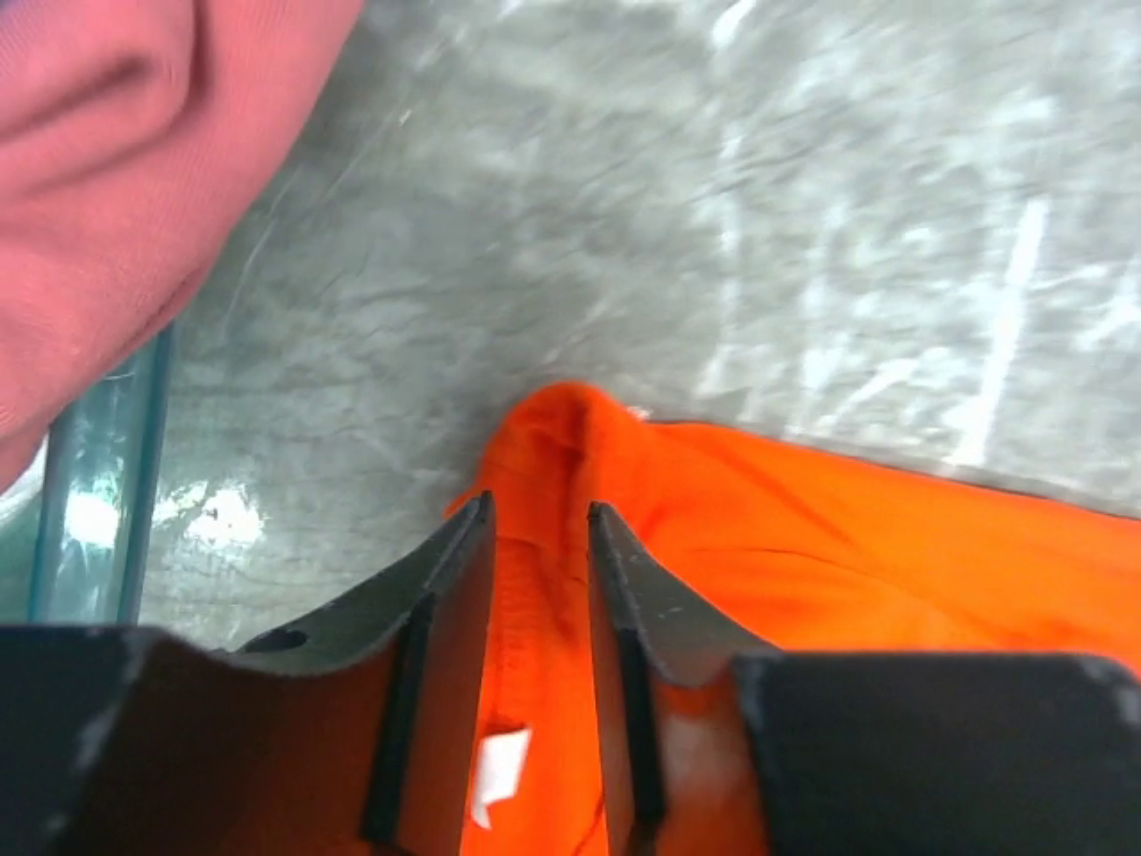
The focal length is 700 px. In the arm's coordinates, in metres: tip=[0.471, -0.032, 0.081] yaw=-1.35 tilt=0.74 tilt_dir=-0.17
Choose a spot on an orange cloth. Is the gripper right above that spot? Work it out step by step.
Orange cloth: at (829, 551)
Where the gripper would land: (477, 448)
Error right in the image ≈ 0.123 m
Error up in the image ≈ -0.043 m
Image right, in the arm's axes = (cos(yaw), sin(yaw)) = (cos(-1.35), sin(-1.35)) = (0.219, -0.976)
Image up, in the arm's axes = (-sin(yaw), cos(yaw)) = (0.976, 0.219)
Move = error right * image right + error up * image up = 0.123 * (0.219, -0.976) + (-0.043) * (0.976, 0.219) = (-0.015, -0.129) m
New position = tip + move = (0.471, -0.032) + (-0.015, -0.129) = (0.456, -0.161) m
Length of the move = sqrt((-0.015)^2 + (-0.129)^2) = 0.130 m
Lined up (within 0.02 m)? 0.130 >= 0.02, so no
